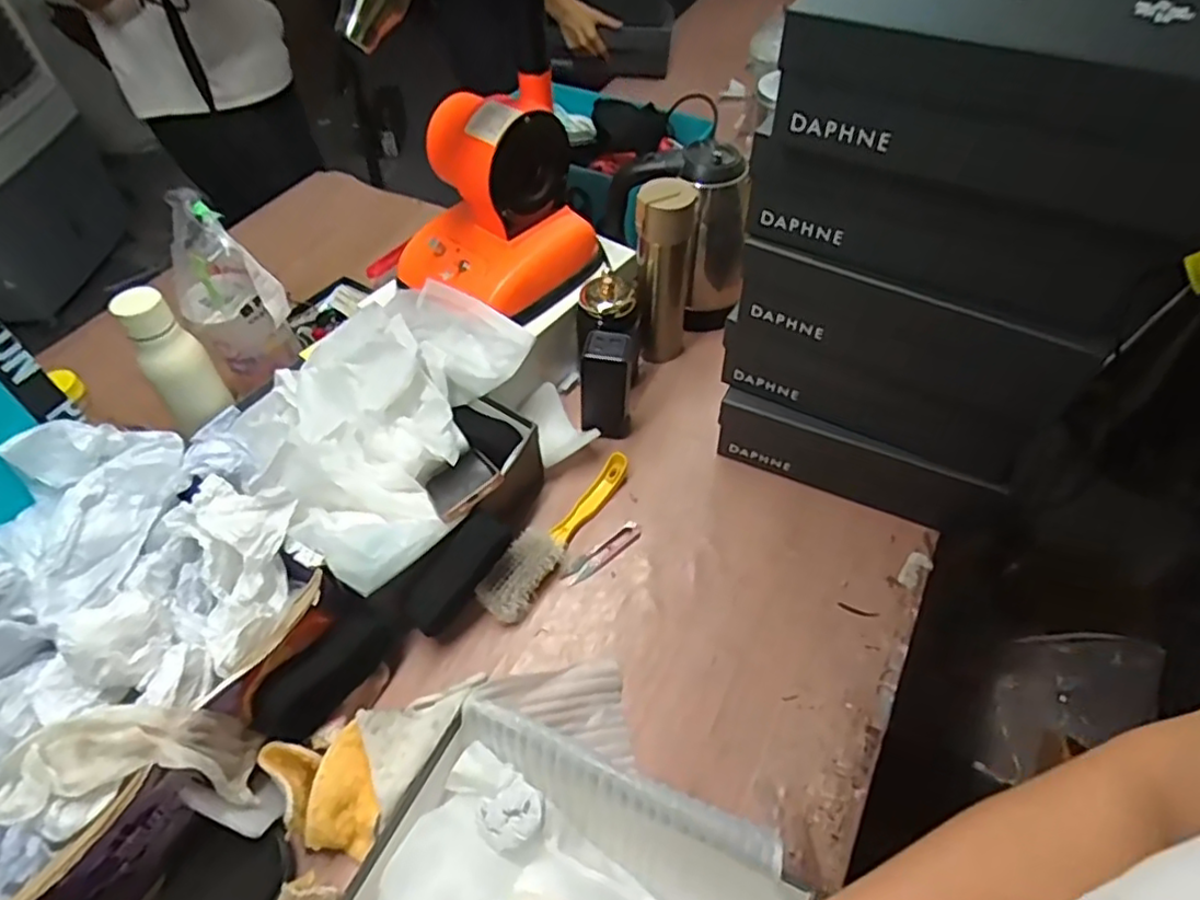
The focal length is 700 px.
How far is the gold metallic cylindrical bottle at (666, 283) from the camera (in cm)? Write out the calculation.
Edges: (668, 178), (654, 363)
True size across the line of sight ~ 23.2 cm
Apparent size = sqrt((668 - 654)**2 + (363 - 178)**2) = 186 px
Distance = focal length * true size / apparent size = 700 * 23.2 / 186 = 87.3 cm
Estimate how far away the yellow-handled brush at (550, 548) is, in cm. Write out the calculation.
Edges: (621, 451), (490, 614)
True size across the line of sight ~ 23.0 cm
Apparent size = sqrt((621 - 490)**2 + (614 - 451)**2) = 209 px
Distance = focal length * true size / apparent size = 700 * 23.0 / 209 = 77.0 cm
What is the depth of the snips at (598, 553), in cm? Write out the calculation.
Edges: (566, 578), (639, 525)
True size across the line of sight ~ 9.9 cm
Apparent size = sqrt((639 - 566)**2 + (578 - 525)**2) = 90 px
Distance = focal length * true size / apparent size = 700 * 9.9 / 90 = 77.0 cm
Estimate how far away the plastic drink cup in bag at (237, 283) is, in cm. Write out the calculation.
Edges: (166, 194), (295, 362)
True size across the line of sight ~ 23.9 cm
Apparent size = sqrt((295 - 166)**2 + (362 - 194)**2) = 212 px
Distance = focal length * true size / apparent size = 700 * 23.9 / 212 = 78.9 cm
